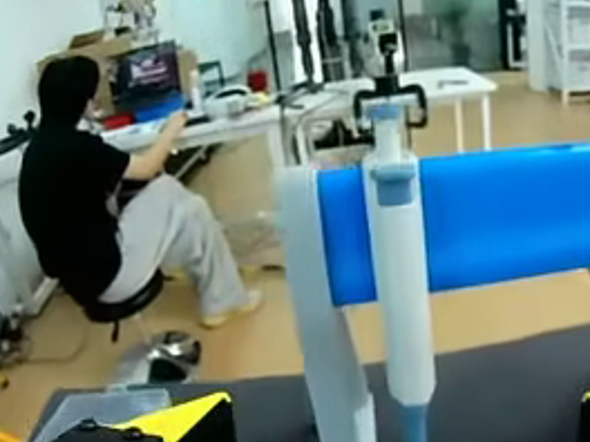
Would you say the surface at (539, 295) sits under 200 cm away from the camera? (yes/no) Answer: yes
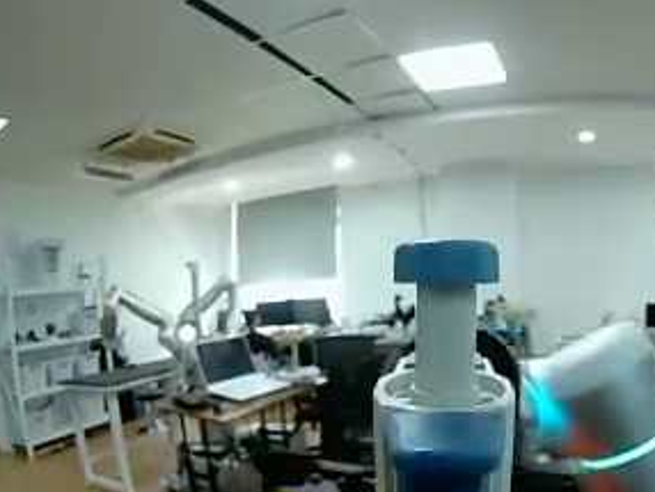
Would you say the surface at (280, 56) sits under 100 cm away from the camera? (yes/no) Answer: no
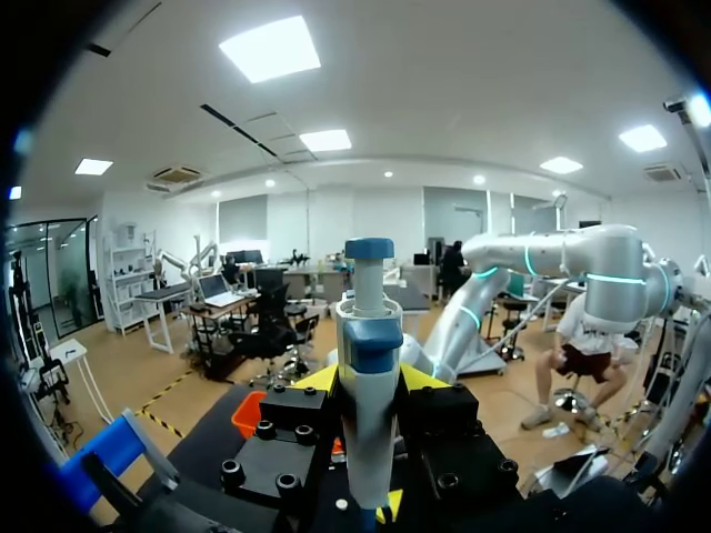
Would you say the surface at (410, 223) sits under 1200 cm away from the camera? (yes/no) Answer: yes
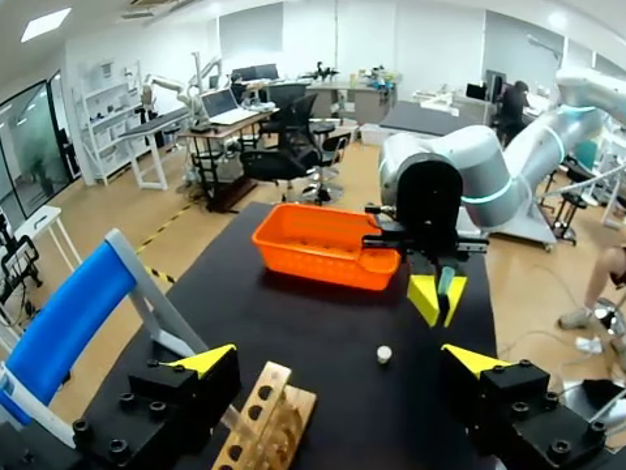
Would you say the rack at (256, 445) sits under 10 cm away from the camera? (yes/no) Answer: no
